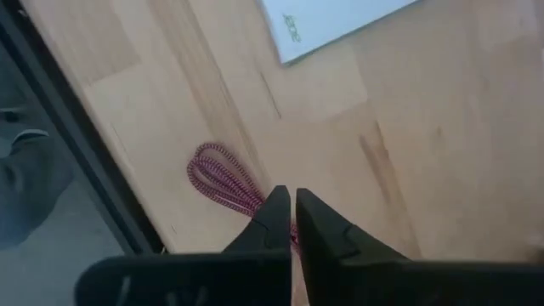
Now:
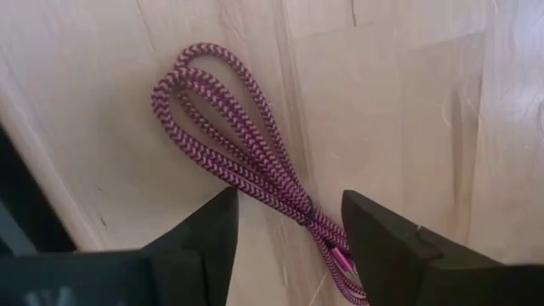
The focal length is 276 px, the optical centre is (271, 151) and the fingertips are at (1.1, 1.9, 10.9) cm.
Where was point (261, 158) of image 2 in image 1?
[242, 194]
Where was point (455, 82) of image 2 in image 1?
[359, 132]
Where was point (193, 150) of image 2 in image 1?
[206, 191]
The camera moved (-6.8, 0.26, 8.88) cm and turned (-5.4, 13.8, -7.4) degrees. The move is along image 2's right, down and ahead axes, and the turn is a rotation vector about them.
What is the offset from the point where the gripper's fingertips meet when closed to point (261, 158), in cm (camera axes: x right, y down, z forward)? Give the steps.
Match in image 1: (242, 194)
Lens distortion: small
With the camera's turn undone = (242, 194) rotated by (5.4, -13.8, 7.4) degrees = (168, 161)
Parallax in x = 168 − 261 = -93 px
Pixels from centre = 168 − 271 = -103 px
Depth = (focal length × move right − pixels from centre × move ahead) ÷ parallax = (276 × (-6.8) − (-103) × 8.88) ÷ (-93) = (-1876.8 − (-914.64)) ÷ (-93) = -962.16 ÷ (-93) = 10.3 cm
Right of the camera = (x − centre x) × depth ÷ focal length = (261 − 271) × 10.3 ÷ 276 = -0.4 cm
Down from the camera = (y − centre y) × depth ÷ focal length = (158 − 151) × 10.3 ÷ 276 = 0.3 cm
From the fingertips = (right, down, depth) − fingertips = (-0.4, 0.3, 10.3) − (1.1, 1.9, 10.9) = (-1.5, -1.6, -0.6) cm
Between the fingers? maybe
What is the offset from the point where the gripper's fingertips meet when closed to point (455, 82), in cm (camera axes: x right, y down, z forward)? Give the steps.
Match in image 1: (359, 132)
Lens distortion: small
With the camera's turn undone = (359, 132) rotated by (5.4, -13.8, 7.4) degrees = (294, 114)
Parallax in x = 294 − 455 = -161 px
Pixels from centre = 294 − 271 = 23 px
Depth = (focal length × move right − pixels from centre × move ahead) ÷ parallax = (276 × (-6.8) − 23 × 8.88) ÷ (-161) = (-1876.8 − 204.24) ÷ (-161) = -2081.04 ÷ (-161) = 12.9 cm
Right of the camera = (x − centre x) × depth ÷ focal length = (455 − 271) × 12.9 ÷ 276 = 8.6 cm
Down from the camera = (y − centre y) × depth ÷ focal length = (82 − 151) × 12.9 ÷ 276 = -3.2 cm
From the fingertips = (right, down, depth) − fingertips = (8.6, -3.2, 12.9) − (1.1, 1.9, 10.9) = (7.5, -5.1, 2.0) cm
Between the fingers? no
